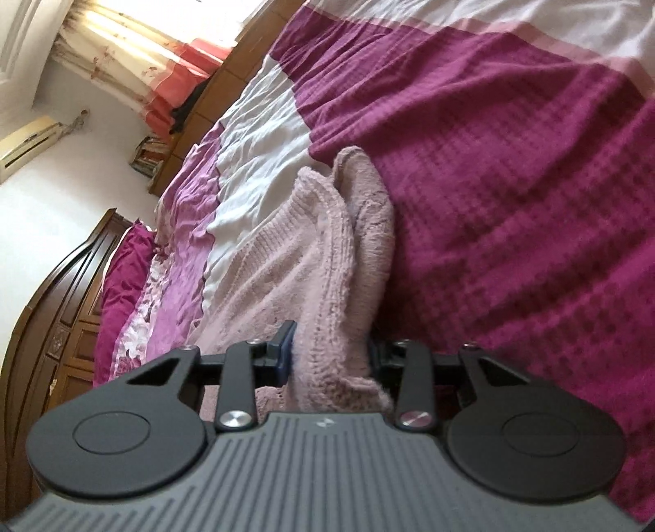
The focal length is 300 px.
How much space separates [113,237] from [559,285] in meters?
2.14

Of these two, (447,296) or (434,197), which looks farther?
(434,197)

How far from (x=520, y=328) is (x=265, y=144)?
478 mm

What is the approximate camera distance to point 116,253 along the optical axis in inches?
46.07

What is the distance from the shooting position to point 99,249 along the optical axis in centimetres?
150.4

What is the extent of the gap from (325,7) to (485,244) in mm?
727

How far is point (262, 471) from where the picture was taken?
1.65 inches

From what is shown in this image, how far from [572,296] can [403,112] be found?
0.15 m

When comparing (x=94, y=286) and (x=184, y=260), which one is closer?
(x=184, y=260)

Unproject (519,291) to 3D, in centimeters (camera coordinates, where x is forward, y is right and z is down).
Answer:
(9.3, 6.9, 1.3)

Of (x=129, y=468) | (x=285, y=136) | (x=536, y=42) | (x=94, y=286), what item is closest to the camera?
(x=129, y=468)

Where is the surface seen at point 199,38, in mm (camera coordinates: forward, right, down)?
(1750, -974, -1665)

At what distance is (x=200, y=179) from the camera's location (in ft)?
2.56

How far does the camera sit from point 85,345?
3.354ft

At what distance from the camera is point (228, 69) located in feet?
5.75

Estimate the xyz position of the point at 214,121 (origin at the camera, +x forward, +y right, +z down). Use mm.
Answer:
(1946, -806, -963)

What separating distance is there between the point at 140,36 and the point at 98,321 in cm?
210.3

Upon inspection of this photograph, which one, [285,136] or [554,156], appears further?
[285,136]

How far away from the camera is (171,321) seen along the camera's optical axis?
0.57 metres

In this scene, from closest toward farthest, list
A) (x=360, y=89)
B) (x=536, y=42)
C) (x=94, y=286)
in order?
(x=536, y=42), (x=360, y=89), (x=94, y=286)

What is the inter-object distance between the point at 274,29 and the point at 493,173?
2.14 m

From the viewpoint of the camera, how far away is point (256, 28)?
5.242 ft

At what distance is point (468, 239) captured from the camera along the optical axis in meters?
0.12
